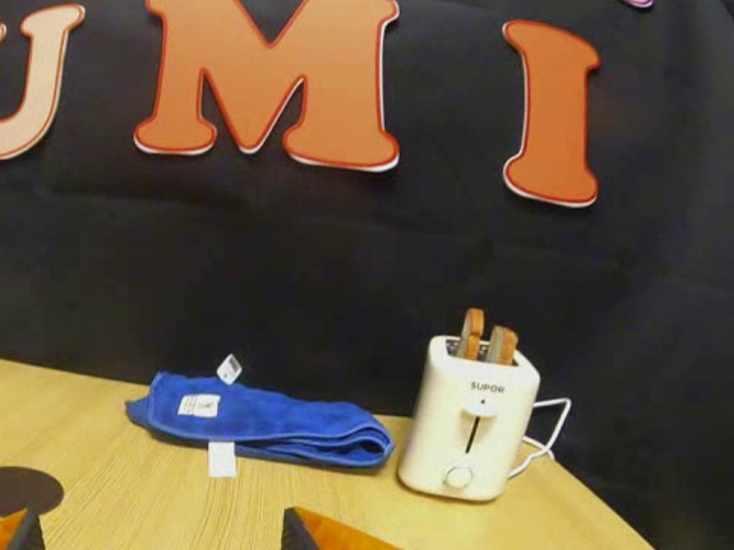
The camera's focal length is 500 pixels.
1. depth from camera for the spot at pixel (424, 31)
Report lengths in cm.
It's about 61.1 cm away.
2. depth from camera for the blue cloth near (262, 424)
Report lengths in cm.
It's about 54.0 cm away.
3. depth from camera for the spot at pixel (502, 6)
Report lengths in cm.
It's about 62.3 cm away.
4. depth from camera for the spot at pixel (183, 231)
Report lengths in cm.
It's about 62.9 cm away.
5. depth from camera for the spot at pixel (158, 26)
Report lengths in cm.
It's about 59.3 cm away.
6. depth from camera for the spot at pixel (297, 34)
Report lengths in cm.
It's about 60.5 cm away.
